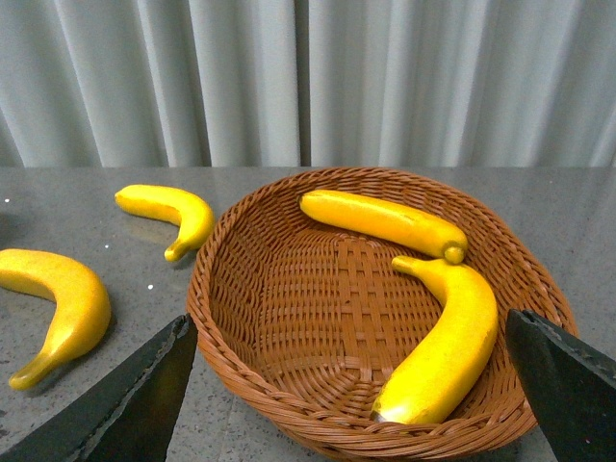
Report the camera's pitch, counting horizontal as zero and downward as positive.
~30 deg
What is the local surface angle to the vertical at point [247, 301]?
~44 deg
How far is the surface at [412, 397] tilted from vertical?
~87 deg
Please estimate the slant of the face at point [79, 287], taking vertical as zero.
~82 deg
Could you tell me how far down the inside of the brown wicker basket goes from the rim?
~2.2 inches
